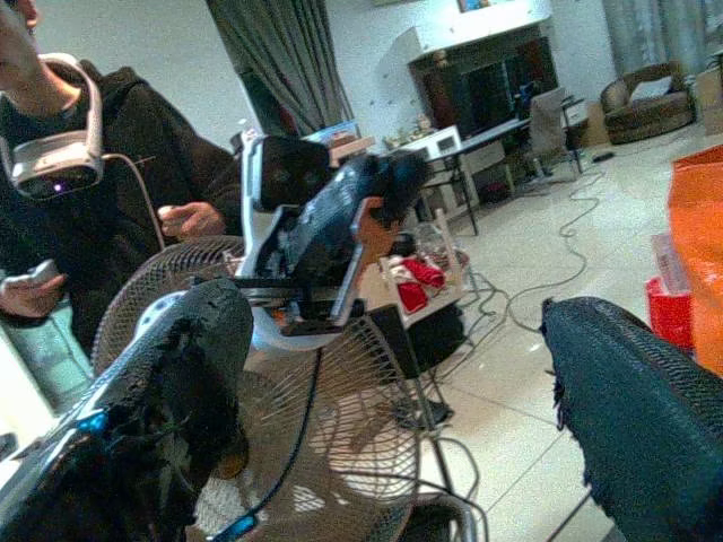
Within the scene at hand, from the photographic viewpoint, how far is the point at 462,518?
68.8 centimetres

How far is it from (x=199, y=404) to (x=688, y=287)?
1.201ft

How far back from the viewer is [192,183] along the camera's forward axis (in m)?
0.88

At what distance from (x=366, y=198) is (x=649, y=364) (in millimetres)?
113

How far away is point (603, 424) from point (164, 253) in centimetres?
55.6

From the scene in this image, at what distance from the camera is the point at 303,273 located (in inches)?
7.94

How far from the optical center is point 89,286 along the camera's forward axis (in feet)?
2.77

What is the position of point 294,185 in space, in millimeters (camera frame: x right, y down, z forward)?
(-36, -44, 248)

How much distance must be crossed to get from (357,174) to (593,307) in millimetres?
102

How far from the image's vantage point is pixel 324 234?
7.13 inches

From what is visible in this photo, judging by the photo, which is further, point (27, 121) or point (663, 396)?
point (27, 121)

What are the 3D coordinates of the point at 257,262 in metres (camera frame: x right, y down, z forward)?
(-0.053, -0.002, 0.235)

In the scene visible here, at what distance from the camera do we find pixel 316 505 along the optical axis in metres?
0.55

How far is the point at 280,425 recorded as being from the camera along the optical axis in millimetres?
540

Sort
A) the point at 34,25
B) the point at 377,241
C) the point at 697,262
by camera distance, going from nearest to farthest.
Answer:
1. the point at 377,241
2. the point at 697,262
3. the point at 34,25

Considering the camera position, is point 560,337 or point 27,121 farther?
point 27,121

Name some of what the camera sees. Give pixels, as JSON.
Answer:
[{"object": "wire floor fan", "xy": [329, 428]}]

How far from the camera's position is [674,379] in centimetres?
6.6
